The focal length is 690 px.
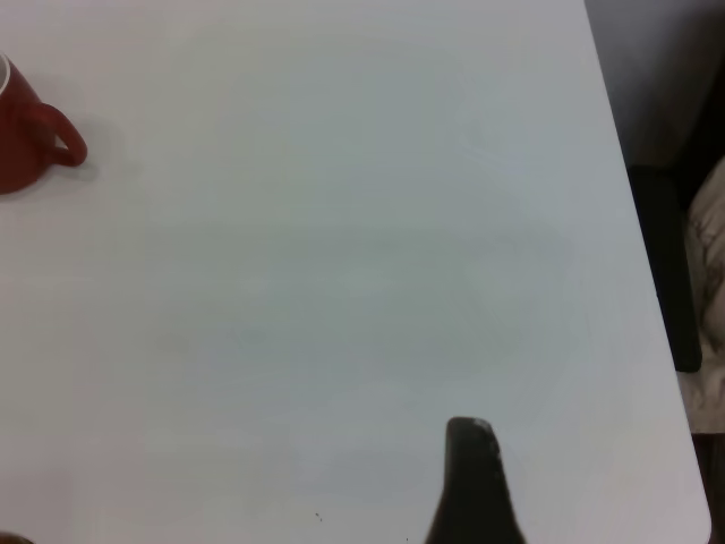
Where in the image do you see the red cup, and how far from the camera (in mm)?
[30, 142], 535 mm

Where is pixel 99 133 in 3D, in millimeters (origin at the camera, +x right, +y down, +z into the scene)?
(-222, -125, 601)

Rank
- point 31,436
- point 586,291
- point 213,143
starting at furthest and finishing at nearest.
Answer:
1. point 213,143
2. point 586,291
3. point 31,436

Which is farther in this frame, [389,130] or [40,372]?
[389,130]

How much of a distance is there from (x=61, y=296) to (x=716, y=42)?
0.942 meters

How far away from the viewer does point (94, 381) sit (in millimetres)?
493

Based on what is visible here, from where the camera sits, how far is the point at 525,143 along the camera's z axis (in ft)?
1.955

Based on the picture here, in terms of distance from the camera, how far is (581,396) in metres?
0.489

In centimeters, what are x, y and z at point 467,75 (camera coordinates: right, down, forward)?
(10.1, -18.5, 63.3)

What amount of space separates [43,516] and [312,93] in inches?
15.71

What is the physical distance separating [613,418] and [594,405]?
0.015 m

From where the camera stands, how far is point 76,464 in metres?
0.466

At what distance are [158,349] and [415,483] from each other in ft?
0.680

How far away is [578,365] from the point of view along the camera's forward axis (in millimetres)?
499

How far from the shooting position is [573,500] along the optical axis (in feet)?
1.493

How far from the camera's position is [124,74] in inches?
24.93

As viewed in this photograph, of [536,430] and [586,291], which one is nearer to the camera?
[536,430]

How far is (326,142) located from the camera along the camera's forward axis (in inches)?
23.49
